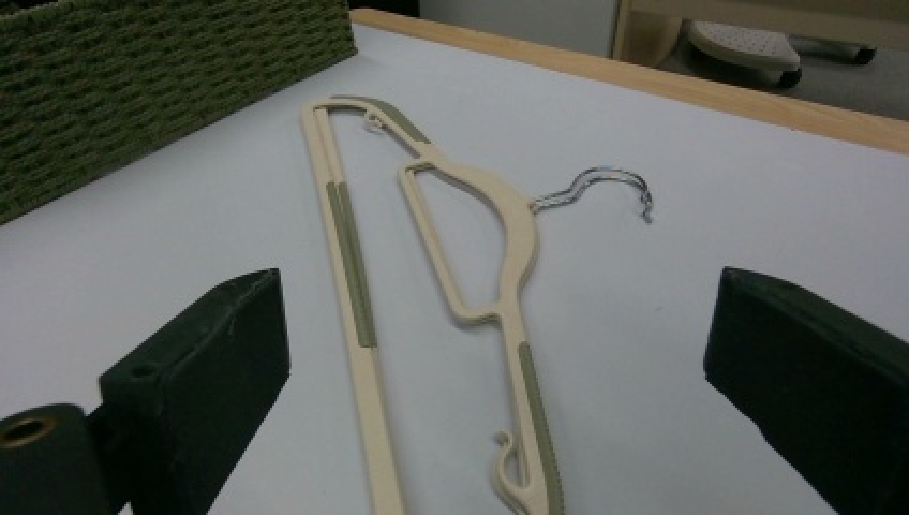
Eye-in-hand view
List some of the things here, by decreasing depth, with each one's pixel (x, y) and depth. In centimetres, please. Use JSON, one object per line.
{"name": "office chair base", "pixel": [727, 43], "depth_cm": 159.3}
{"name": "green woven basket", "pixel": [88, 89], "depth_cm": 35.0}
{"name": "beige clothes hanger", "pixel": [526, 479], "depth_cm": 18.9}

